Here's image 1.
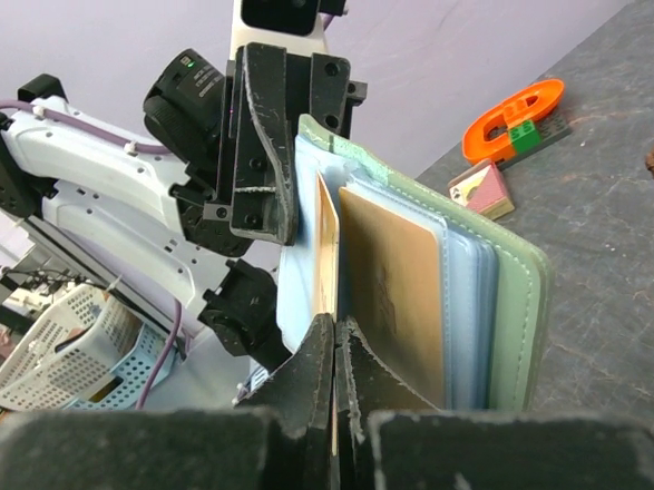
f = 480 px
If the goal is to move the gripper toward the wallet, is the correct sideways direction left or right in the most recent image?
Right

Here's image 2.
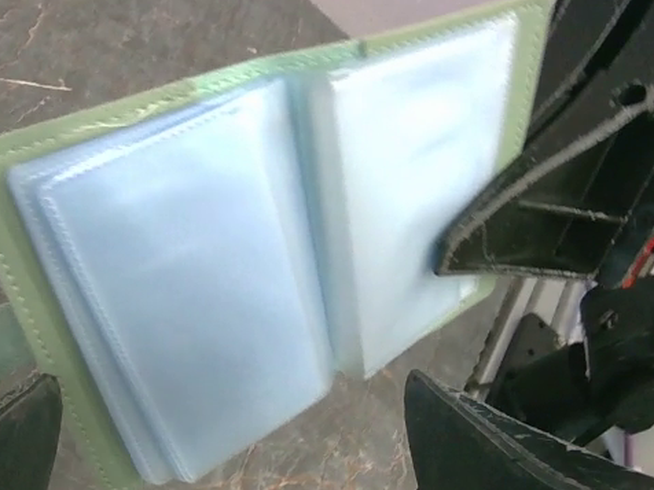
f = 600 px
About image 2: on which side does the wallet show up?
Left

